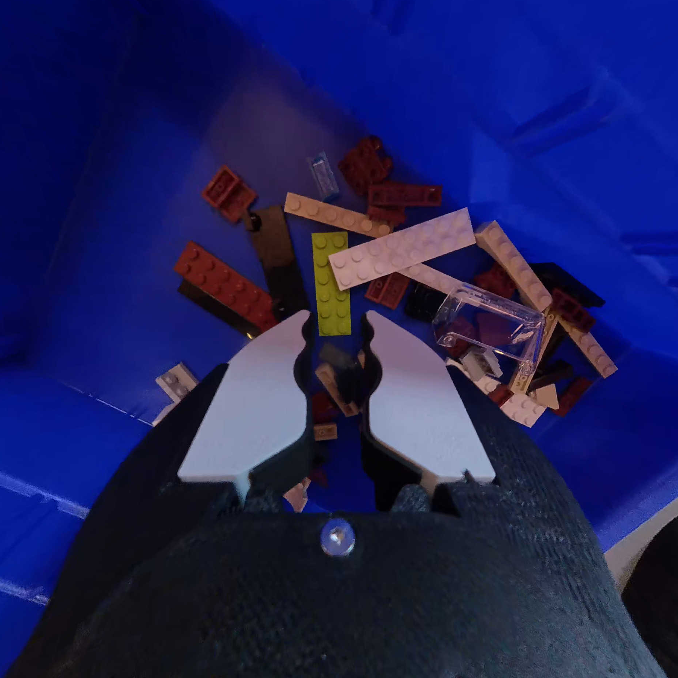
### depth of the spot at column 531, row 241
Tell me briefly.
11.9cm.

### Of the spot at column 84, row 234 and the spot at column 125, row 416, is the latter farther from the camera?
yes

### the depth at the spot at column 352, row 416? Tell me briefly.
Looks like 16.3cm.

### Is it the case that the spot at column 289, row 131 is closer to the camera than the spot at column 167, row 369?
yes

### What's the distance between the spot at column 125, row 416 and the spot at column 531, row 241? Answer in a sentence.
I get 21.4cm.

